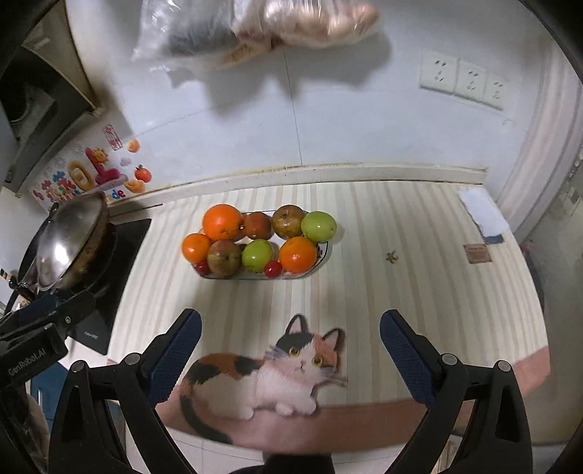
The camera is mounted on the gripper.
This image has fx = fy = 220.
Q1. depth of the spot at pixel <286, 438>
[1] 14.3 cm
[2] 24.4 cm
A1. [2] 24.4 cm

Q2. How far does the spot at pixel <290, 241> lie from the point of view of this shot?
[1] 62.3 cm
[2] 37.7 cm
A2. [2] 37.7 cm

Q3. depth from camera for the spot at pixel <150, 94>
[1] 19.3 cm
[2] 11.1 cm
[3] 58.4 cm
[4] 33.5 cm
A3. [4] 33.5 cm

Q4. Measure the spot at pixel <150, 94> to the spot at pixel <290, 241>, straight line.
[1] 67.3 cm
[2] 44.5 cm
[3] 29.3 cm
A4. [2] 44.5 cm

